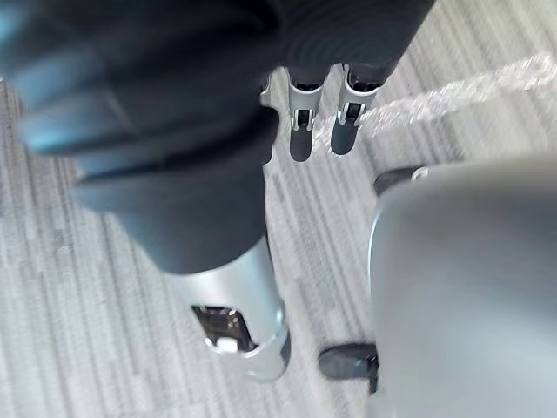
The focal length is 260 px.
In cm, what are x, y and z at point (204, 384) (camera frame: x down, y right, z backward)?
(38.5, -15.1, -61.3)

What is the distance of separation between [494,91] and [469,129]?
0.277ft

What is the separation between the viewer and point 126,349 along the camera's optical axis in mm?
673

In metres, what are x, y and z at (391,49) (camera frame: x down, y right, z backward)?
(-0.039, 0.028, -0.061)

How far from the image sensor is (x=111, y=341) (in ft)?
2.25

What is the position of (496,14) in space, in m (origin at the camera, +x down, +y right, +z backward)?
(-0.402, 0.448, -0.505)

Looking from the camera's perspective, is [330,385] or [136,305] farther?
[136,305]

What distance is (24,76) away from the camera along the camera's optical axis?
0.114ft

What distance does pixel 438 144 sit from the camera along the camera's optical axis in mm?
518

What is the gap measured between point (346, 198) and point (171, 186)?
1.773 feet

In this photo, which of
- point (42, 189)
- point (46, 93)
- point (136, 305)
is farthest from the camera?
point (42, 189)

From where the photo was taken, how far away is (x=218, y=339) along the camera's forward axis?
0.215ft

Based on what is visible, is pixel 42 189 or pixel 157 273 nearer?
pixel 157 273

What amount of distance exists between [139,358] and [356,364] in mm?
518

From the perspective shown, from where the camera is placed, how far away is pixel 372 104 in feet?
1.81

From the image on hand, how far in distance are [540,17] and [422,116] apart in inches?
11.42

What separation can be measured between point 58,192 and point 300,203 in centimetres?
69.6

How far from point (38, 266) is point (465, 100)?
3.750ft

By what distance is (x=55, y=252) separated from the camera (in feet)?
2.47

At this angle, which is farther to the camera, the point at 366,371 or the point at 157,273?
the point at 157,273

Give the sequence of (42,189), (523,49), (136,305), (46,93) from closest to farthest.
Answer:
(46,93), (523,49), (136,305), (42,189)

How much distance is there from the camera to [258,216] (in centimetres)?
6.0

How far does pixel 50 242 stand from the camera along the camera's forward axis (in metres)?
0.76
